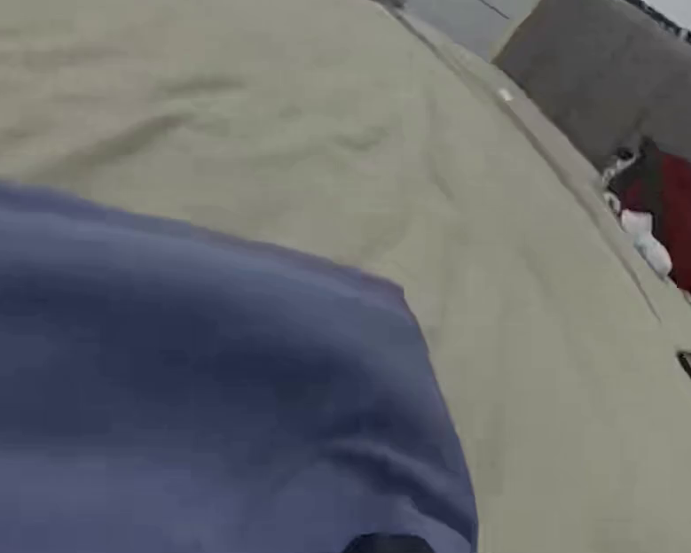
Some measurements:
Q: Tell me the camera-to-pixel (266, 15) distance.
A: The depth is 510 mm.
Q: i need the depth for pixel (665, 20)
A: The depth is 3269 mm.
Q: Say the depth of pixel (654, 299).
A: Roughly 571 mm from the viewpoint.
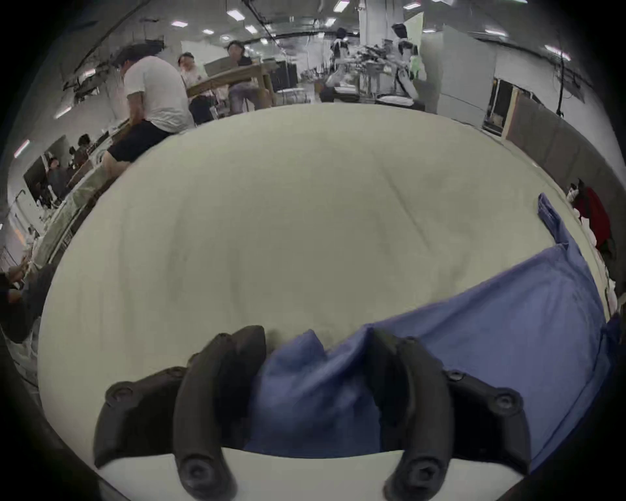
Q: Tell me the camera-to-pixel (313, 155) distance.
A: The depth is 244 mm.
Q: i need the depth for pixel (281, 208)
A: The depth is 174 mm.
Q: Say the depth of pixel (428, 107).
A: Roughly 1987 mm from the viewpoint.
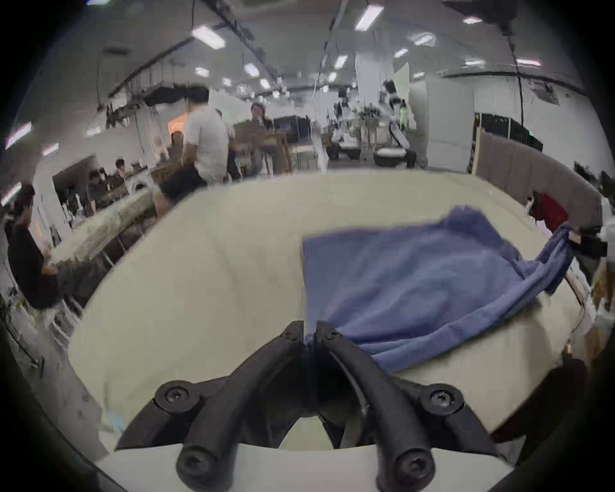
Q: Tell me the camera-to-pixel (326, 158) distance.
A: The depth is 3655 mm.
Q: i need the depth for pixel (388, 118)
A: The depth is 2148 mm.
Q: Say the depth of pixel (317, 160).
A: Roughly 3557 mm from the viewpoint.
